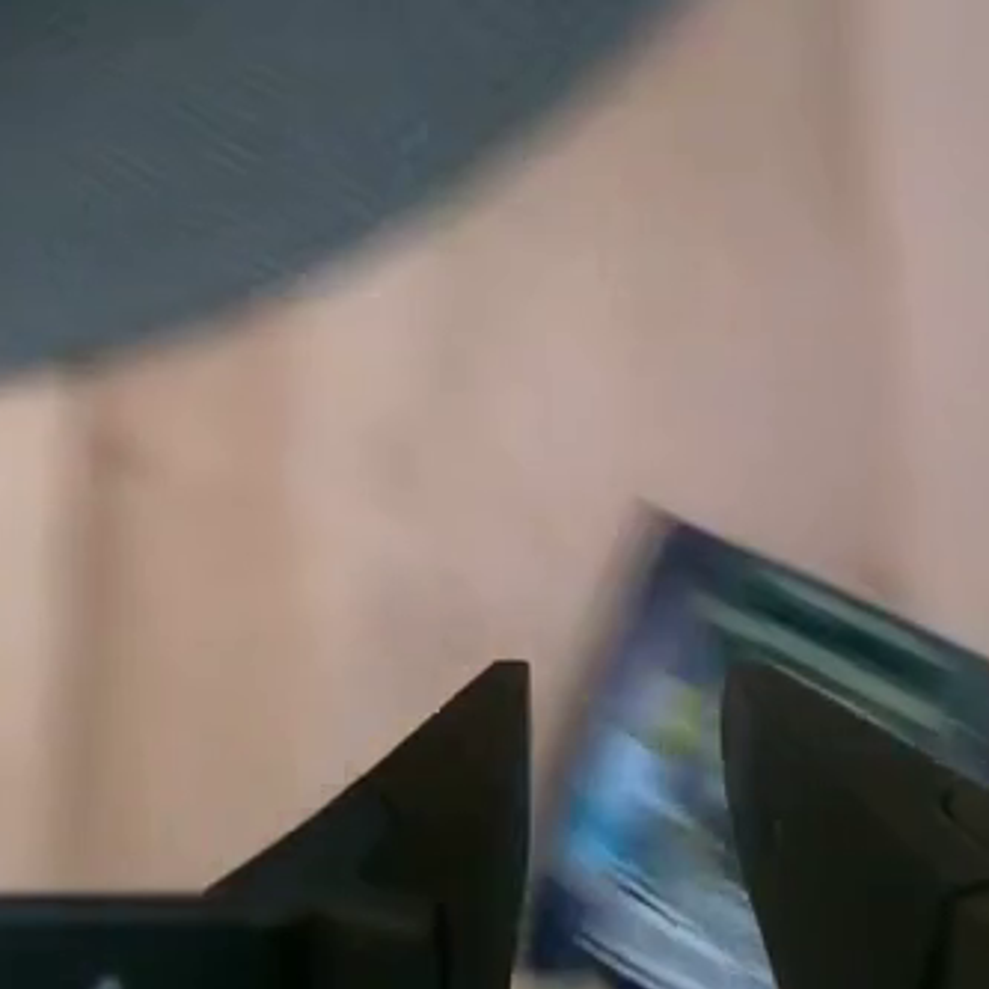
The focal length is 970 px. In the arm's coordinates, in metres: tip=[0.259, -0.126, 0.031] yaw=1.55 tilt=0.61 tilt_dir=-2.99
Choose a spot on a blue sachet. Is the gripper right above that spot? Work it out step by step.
Blue sachet: pixel (654, 779)
Going straight down, the gripper lands at: (640, 728)
Error right in the picture ≈ 0.002 m
Error up in the picture ≈ -0.008 m
Picture right, in the arm's axes = (cos(yaw), sin(yaw)) = (cos(1.55), sin(1.55)) = (0.021, 1.000)
Picture up, in the arm's axes = (-sin(yaw), cos(yaw)) = (-1.000, 0.021)
Move = error right · picture right + error up · picture up = 0.002 · (0.021, 1.000) + (-0.008) · (-1.000, 0.021) = (0.008, 0.002) m
Goal = tip + move = (0.259, -0.126) + (0.008, 0.002) = (0.267, -0.124) m
Length of the move = √(0.008² + 0.002²) = 0.008 m
Lined up (within 0.02 m)? 0.008 < 0.02, so yes
